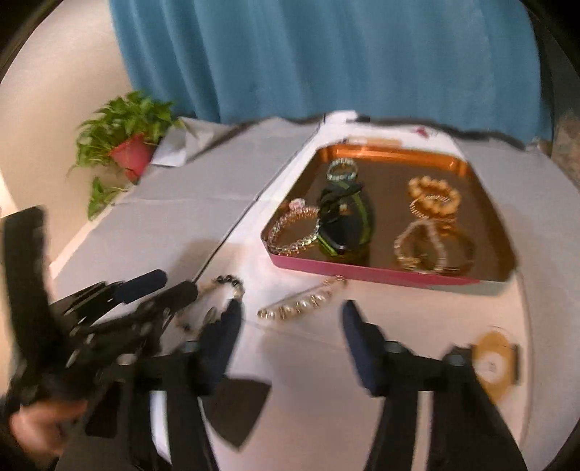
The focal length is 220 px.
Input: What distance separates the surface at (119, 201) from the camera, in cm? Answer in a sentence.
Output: The surface at (119, 201) sits 52.4 centimetres from the camera.
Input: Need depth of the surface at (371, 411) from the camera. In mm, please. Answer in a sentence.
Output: From the viewpoint of this photo, the surface at (371, 411) is 105 millimetres away.
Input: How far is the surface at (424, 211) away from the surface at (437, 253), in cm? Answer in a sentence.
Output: Between the surface at (424, 211) and the surface at (437, 253), the distance is 7.4 centimetres.
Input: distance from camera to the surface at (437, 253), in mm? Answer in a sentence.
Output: The range from the camera to the surface at (437, 253) is 164 millimetres.
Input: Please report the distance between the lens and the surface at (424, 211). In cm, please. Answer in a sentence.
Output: The range from the camera to the surface at (424, 211) is 21.7 centimetres.
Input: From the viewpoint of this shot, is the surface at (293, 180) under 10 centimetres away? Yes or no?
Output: no
